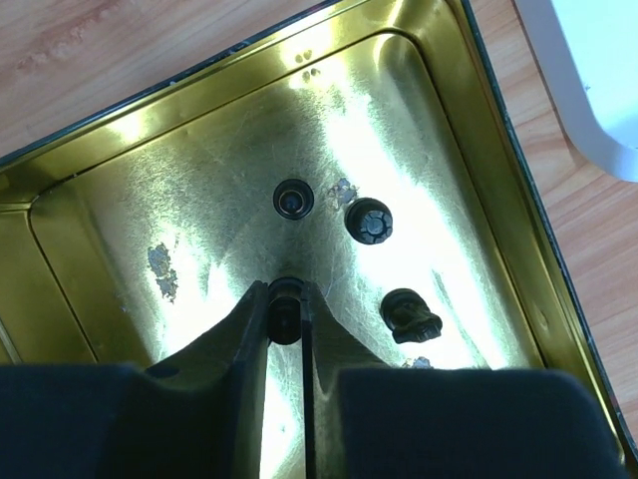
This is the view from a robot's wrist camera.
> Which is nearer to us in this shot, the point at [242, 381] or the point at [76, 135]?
The point at [242, 381]
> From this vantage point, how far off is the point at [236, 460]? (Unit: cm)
About 7.2 cm
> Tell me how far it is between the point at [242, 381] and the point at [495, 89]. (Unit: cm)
About 9.6 cm
